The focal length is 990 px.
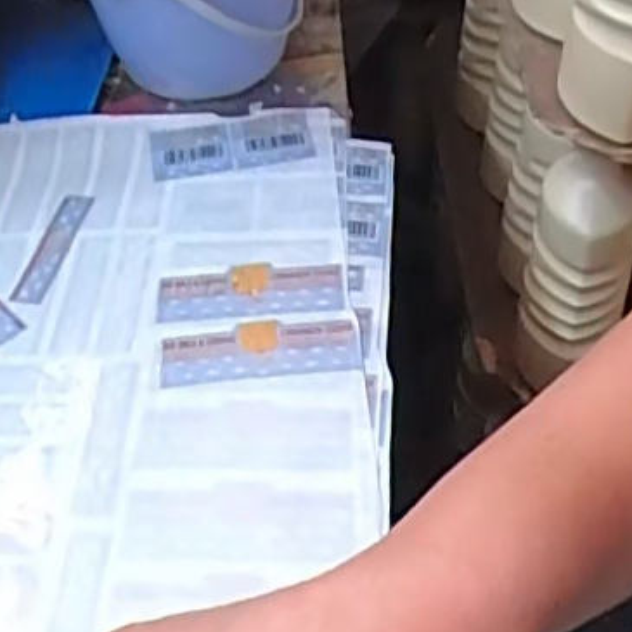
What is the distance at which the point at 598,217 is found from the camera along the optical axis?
654 millimetres

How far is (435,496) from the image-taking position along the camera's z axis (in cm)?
27.7

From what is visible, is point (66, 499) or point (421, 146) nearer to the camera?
point (66, 499)

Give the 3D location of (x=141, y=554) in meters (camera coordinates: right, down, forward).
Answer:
(-0.071, 0.097, 0.402)

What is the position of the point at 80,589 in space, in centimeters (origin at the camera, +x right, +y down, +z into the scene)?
(-9.4, 10.9, 39.5)

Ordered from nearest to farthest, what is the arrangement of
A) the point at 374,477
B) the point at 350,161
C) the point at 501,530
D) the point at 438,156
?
1. the point at 501,530
2. the point at 374,477
3. the point at 350,161
4. the point at 438,156

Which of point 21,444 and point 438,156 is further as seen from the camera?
point 438,156

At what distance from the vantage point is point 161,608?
39.0 centimetres

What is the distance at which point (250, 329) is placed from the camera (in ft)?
1.590

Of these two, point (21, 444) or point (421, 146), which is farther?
point (421, 146)

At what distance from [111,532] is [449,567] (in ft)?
0.676

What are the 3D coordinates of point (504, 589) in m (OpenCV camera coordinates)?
(0.046, 0.066, 0.242)

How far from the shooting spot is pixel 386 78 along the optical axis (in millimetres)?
1085

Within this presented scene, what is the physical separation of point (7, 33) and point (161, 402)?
1.159 ft

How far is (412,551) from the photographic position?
0.252 m

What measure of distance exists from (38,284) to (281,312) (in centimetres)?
13.2

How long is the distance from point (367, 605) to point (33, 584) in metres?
0.209

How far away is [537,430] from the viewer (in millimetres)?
290

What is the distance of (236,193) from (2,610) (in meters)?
0.265

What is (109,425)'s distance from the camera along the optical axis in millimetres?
447

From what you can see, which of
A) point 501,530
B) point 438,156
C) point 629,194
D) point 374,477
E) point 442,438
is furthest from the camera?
point 442,438

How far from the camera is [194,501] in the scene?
41.7cm

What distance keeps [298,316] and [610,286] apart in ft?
0.953
